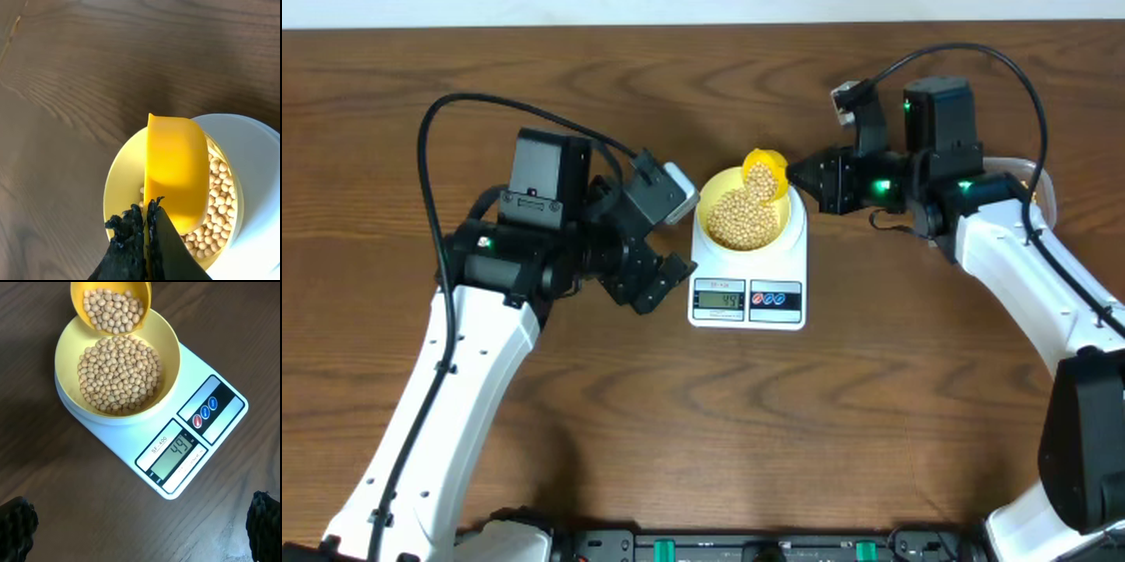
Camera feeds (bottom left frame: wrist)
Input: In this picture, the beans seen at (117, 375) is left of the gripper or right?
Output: Left
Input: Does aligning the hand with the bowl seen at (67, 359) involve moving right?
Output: No
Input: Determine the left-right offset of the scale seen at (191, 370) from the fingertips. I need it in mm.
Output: 59 millimetres to the right
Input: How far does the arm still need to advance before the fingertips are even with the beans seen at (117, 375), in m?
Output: About 0.195 metres
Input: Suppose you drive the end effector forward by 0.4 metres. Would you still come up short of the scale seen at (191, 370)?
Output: No
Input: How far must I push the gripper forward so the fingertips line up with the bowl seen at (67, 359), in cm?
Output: About 18.6 centimetres
